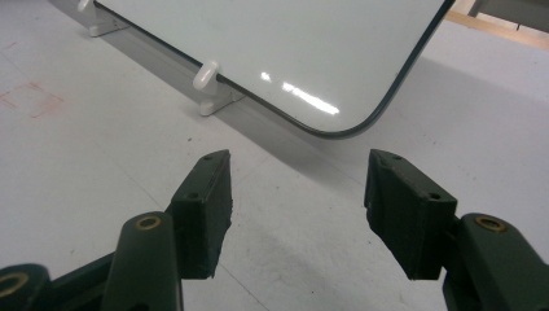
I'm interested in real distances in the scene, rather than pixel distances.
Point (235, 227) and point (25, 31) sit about 0.299 m from each other.
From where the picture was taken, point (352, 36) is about 0.162 m away.
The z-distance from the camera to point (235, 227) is 0.155 m.
